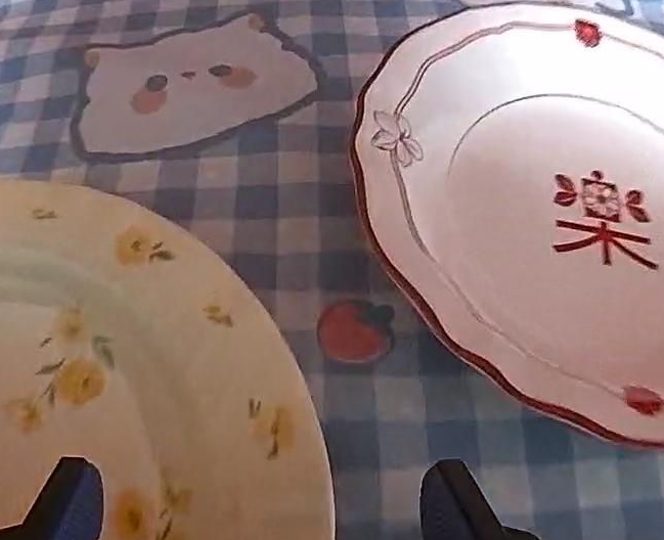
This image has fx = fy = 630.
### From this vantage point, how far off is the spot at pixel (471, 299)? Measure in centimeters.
17.0 cm from the camera.

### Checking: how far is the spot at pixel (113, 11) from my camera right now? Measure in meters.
I'd say 0.278 m.

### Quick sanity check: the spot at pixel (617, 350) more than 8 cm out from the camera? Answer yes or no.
yes

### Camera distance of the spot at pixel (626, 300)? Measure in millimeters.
Roughly 190 mm from the viewpoint.

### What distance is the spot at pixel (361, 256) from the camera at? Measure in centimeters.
Roughly 20.4 cm.

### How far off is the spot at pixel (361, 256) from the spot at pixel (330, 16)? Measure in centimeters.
13.0 cm

